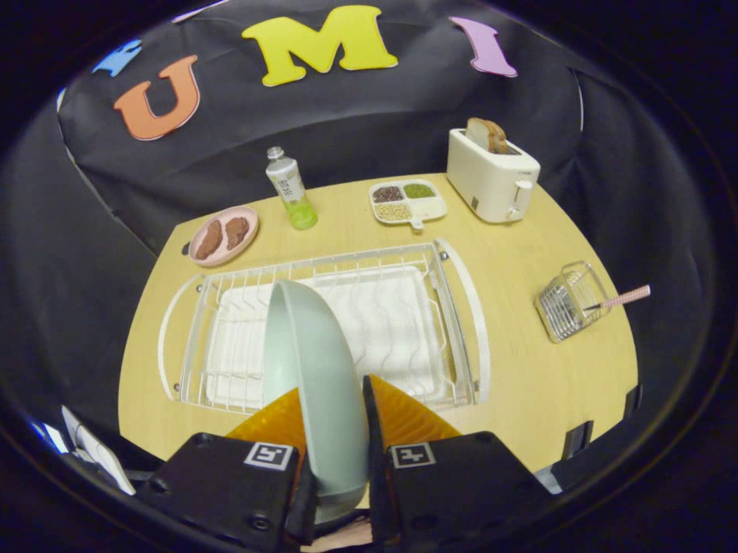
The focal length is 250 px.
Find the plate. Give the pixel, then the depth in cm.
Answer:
(313, 369), 8.8 cm

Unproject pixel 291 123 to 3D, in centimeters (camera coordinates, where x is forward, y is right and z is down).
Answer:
(50.9, -19.1, -47.0)

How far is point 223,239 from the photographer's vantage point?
1.799 feet

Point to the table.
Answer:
(524,261)

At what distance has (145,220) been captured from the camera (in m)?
0.606

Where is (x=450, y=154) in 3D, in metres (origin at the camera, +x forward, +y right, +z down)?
(0.516, 0.208, -0.343)

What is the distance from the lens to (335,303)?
0.400 m

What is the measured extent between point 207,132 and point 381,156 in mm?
513

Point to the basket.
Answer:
[570, 301]

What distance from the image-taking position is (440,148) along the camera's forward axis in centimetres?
62.8

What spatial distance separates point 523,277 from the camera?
1.292ft

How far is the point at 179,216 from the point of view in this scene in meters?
0.668

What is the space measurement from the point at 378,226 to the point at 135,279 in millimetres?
870

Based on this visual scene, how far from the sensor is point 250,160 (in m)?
0.581

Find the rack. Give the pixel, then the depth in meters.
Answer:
[390, 319], 0.372 meters

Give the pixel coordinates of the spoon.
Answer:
(620, 299)

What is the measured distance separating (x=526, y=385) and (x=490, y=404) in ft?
0.215

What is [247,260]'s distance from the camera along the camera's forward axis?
1.660 feet

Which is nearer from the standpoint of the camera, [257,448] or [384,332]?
[257,448]

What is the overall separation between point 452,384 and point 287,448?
278 millimetres

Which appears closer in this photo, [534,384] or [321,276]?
[534,384]

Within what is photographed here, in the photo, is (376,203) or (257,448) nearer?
(257,448)
